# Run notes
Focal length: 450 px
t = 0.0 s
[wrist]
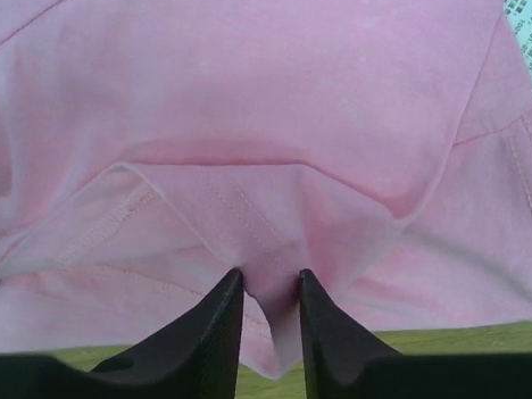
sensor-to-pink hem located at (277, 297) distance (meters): 0.152
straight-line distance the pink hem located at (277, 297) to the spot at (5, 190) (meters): 0.121
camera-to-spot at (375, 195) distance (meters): 0.164
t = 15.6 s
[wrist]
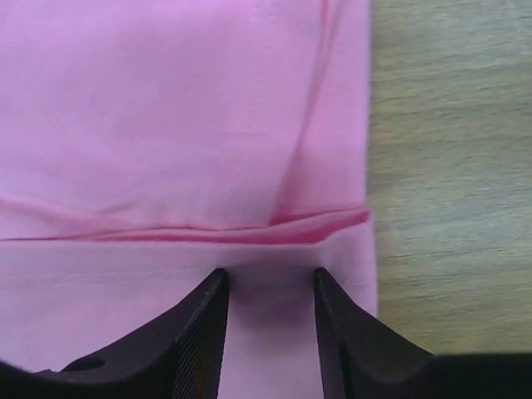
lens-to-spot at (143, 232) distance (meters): 0.150
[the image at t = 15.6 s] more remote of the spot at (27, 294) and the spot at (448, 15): spot at (27, 294)
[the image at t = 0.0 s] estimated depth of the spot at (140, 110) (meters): 0.175
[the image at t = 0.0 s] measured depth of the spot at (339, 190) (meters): 0.159
